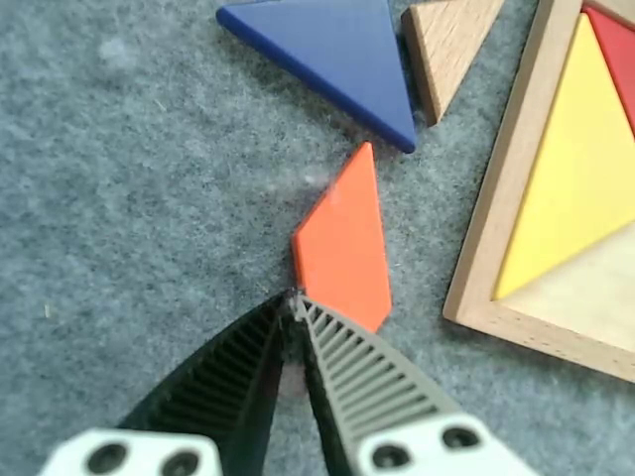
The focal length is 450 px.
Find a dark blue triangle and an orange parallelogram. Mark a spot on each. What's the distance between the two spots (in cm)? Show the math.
Dark blue triangle: at (332, 51), depth ≈ 11.9 cm
Orange parallelogram: at (342, 243), depth ≈ 12.1 cm
Difference across the image ≈ 5.1 cm
Depth difference = 12.1 − 11.9 = 0.2 cm
Distance = √(difference across the image² + depth difference²) = √(5.1² + 0.2²) = 5.1 cm
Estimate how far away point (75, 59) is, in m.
0.111
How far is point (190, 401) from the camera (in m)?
0.086
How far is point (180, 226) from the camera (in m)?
0.120
